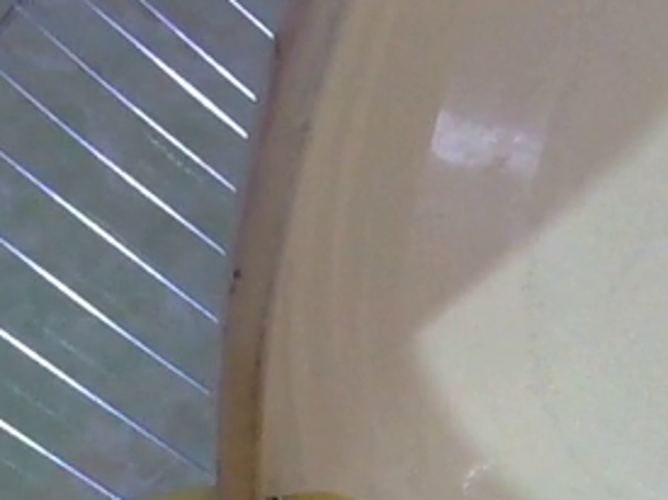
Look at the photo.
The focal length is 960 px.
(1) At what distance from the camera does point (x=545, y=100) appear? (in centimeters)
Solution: 10.1 cm or so.
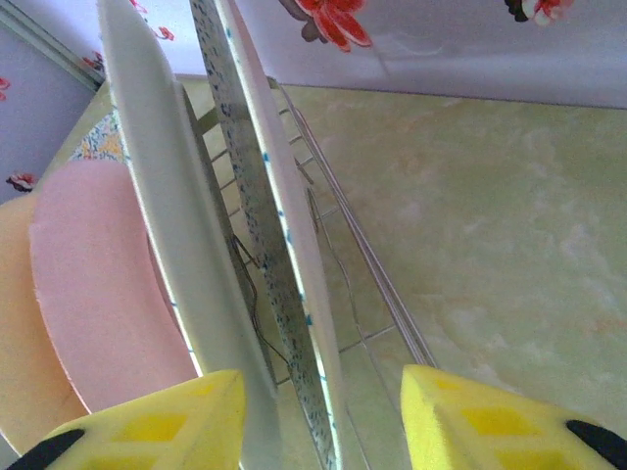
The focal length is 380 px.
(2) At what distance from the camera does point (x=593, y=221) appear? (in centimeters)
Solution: 25.0 cm or so.
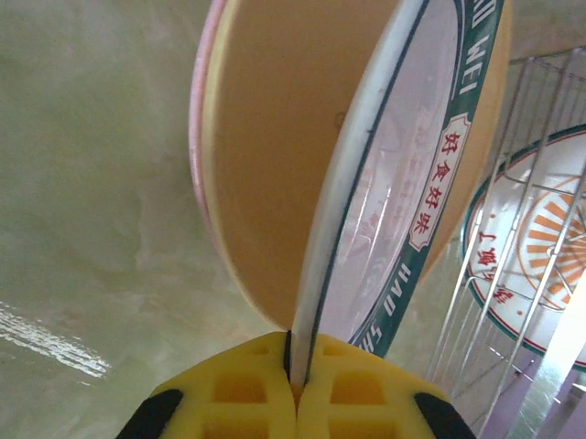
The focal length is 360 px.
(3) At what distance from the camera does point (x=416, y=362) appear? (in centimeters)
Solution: 36.7 cm or so.
